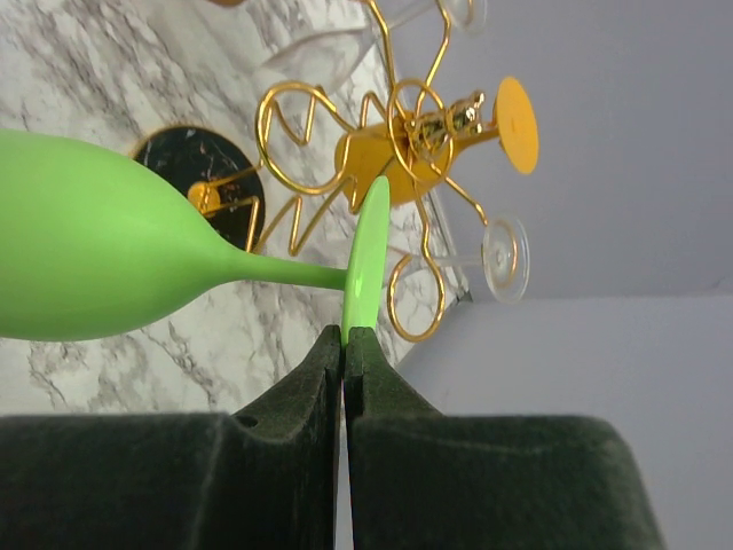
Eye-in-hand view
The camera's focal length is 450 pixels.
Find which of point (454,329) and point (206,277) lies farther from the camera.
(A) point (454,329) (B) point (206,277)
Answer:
A
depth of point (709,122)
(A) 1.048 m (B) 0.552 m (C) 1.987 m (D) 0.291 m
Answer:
B
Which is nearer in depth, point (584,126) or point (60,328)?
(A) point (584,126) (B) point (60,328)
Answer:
B
